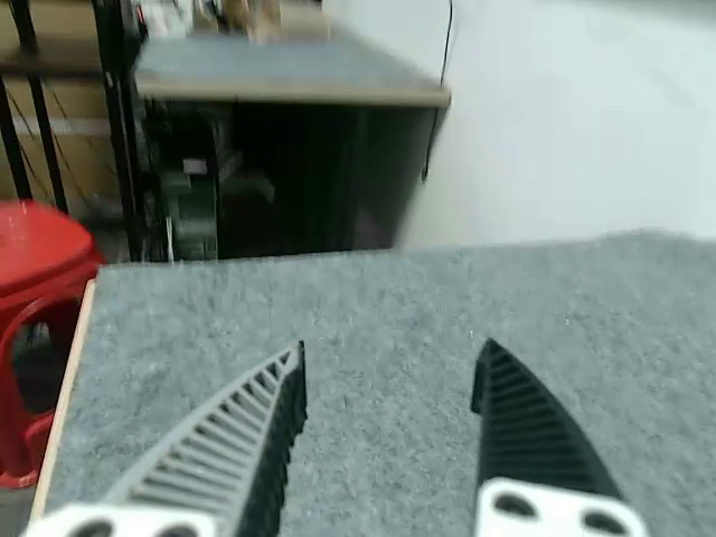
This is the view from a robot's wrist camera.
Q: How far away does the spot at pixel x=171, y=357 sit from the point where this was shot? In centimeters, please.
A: 32.3 cm or so.
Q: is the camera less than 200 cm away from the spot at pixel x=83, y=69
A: Yes.
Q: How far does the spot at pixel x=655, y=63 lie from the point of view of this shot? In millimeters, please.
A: Roughly 545 mm from the viewpoint.
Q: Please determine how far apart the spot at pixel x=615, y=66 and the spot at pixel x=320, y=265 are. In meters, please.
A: About 0.439 m apart.
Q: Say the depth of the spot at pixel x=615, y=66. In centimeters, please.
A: Estimated at 59.2 cm.
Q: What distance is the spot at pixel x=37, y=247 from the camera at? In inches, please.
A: Roughly 35.0 in from the viewpoint.
